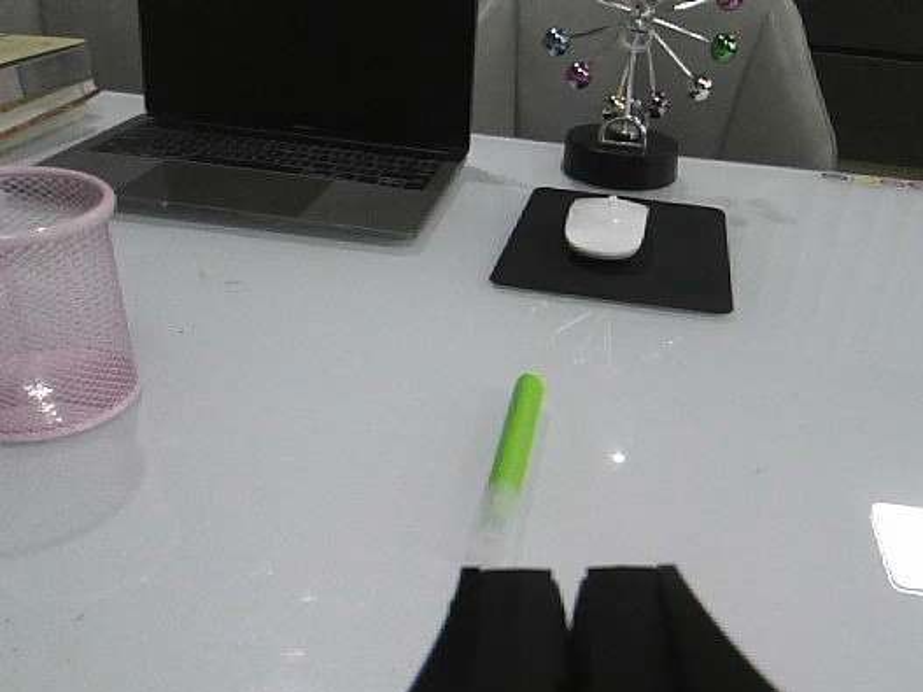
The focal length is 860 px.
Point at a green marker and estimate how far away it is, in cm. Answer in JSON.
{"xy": [487, 550], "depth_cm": 35.7}
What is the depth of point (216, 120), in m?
0.796
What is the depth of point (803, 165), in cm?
89.9
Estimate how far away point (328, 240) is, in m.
0.613
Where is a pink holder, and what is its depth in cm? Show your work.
Location: (67, 372)
Edges: (69, 170), (69, 433)
Size in pixels = 433 - 170 = 263 px
Physical size ~ 12.4 cm
Depth = focal length * physical size / size in pixels = 860 * 12.4 / 263 = 40.5 cm
